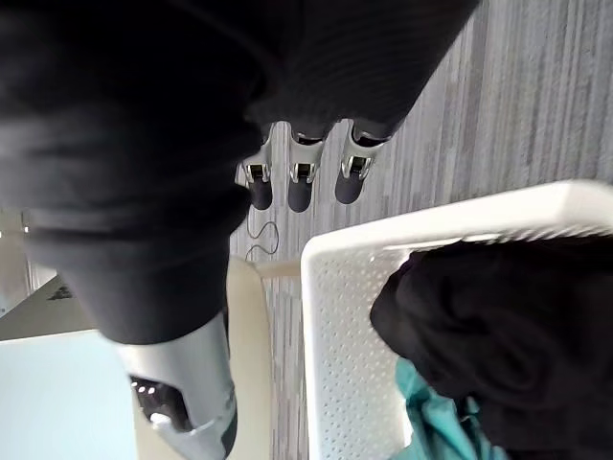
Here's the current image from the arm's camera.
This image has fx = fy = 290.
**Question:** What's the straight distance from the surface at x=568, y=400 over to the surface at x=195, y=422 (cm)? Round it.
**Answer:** 23

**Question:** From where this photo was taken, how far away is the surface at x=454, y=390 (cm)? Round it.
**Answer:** 27

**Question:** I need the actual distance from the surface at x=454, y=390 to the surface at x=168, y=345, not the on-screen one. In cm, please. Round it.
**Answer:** 29

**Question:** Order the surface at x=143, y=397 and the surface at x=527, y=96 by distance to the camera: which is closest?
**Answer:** surface at x=143, y=397

